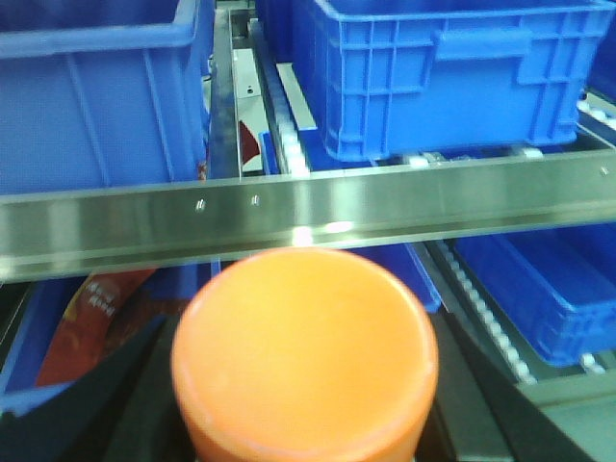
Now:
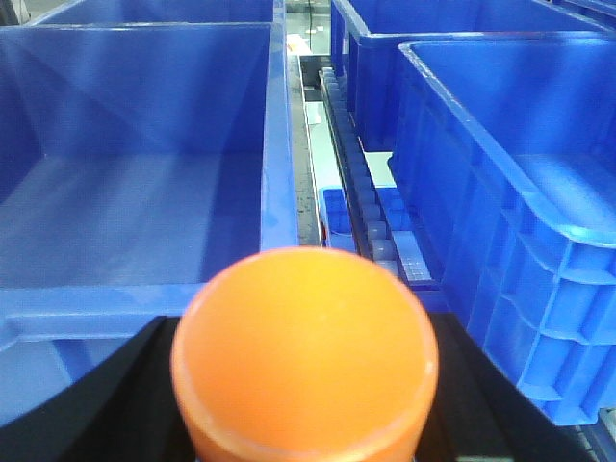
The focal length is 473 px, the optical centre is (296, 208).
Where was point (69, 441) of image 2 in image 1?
on the gripper
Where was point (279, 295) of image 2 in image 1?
moved
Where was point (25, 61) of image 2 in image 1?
out of view
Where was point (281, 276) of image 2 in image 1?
moved
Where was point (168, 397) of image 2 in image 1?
on the gripper
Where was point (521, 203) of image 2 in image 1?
[327, 19]
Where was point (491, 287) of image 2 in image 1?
[328, 88]
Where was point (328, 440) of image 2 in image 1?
moved
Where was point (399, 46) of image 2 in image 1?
out of view
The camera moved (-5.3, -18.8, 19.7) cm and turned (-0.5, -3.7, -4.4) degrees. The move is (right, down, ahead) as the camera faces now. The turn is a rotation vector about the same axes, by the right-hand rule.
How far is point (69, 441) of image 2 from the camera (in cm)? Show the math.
Same point in image 1: it moves with the camera, so can't triangulate
Depth by eye ≈ 6.4 cm
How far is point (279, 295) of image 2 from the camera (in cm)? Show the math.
Same point in image 1: it moved, so can't triangulate
Depth by eye ≈ 8.8 cm
